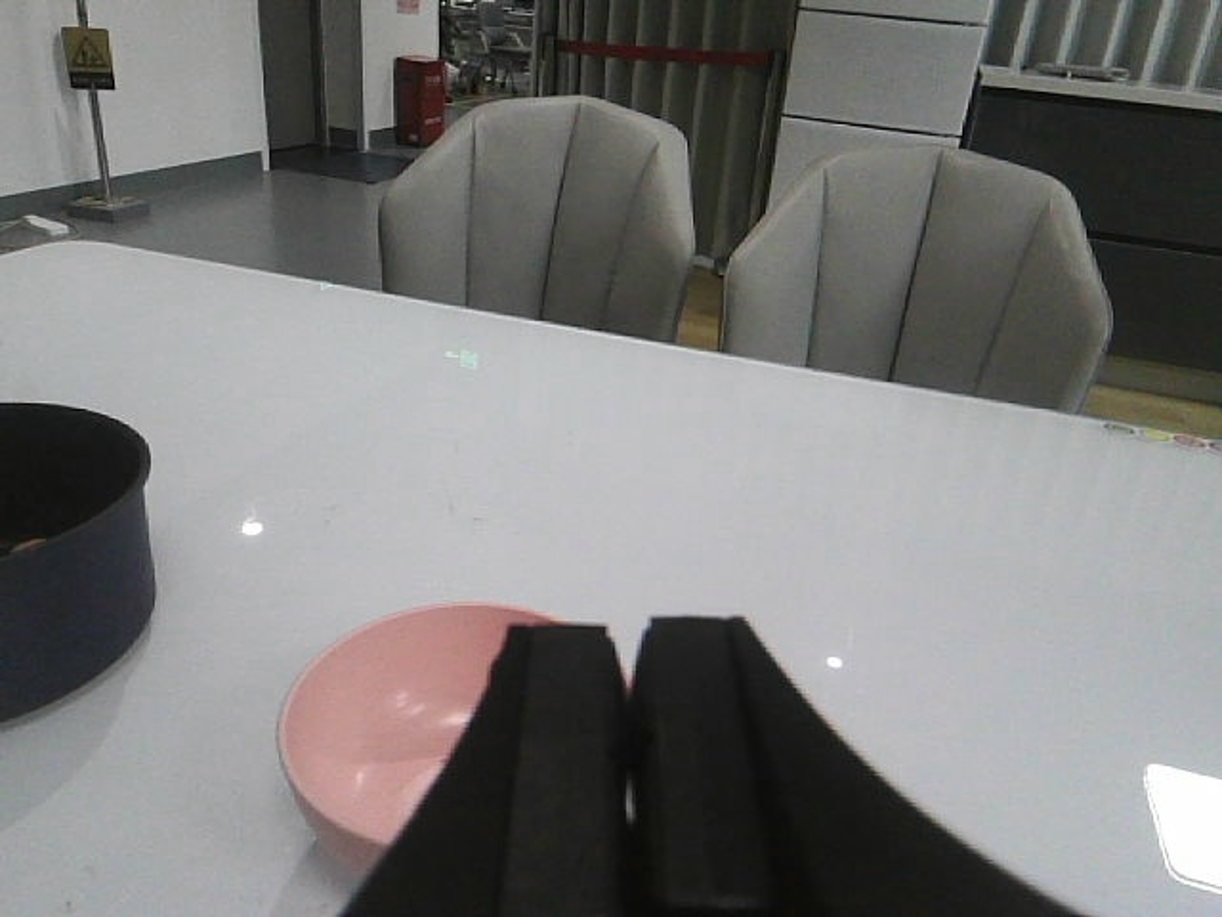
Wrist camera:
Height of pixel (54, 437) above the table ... 7 centimeters
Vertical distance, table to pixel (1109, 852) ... 0 centimeters
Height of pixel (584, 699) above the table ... 25 centimeters
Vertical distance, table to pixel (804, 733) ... 25 centimeters
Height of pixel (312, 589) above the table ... 0 centimeters
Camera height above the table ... 31 centimeters
